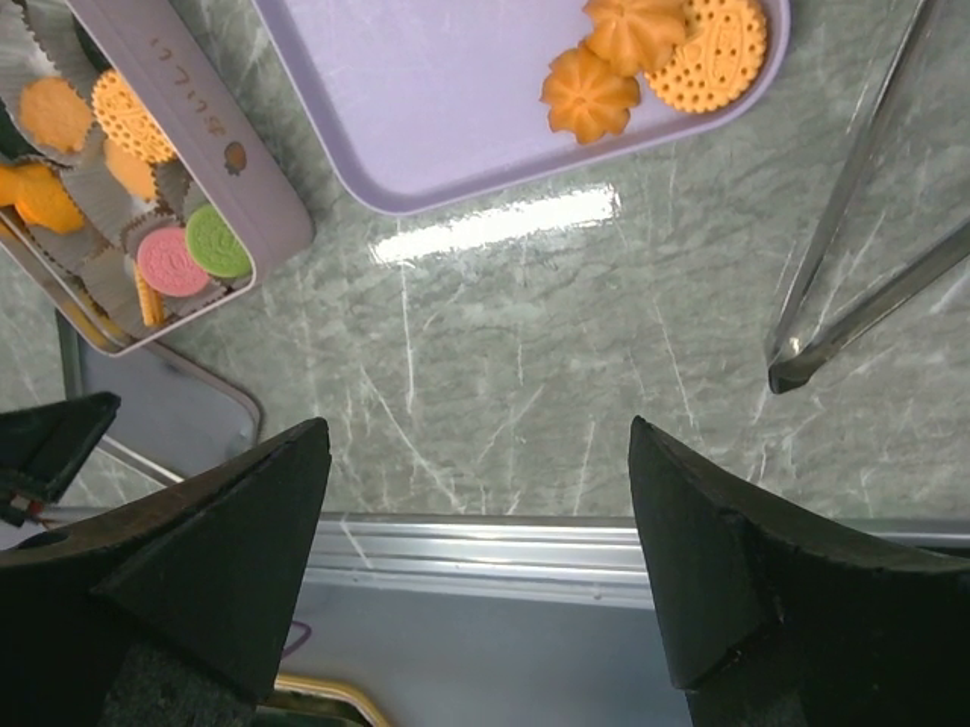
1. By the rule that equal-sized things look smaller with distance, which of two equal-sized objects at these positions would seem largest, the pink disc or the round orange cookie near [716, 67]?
the round orange cookie
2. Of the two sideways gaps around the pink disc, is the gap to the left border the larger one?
no
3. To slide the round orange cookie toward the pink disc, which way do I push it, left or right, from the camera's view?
left
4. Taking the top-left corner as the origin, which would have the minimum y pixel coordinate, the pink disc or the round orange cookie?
the round orange cookie
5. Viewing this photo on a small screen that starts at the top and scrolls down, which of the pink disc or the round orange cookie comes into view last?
the pink disc
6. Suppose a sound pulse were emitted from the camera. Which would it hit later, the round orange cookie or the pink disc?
the pink disc
